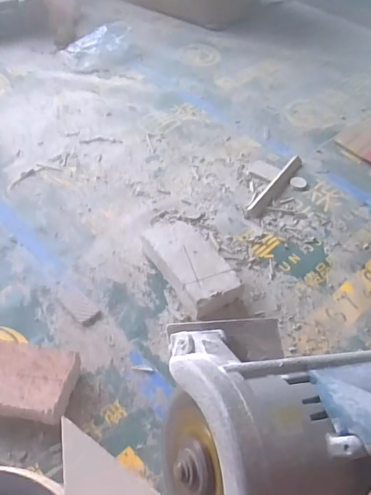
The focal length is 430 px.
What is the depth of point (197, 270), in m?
0.815
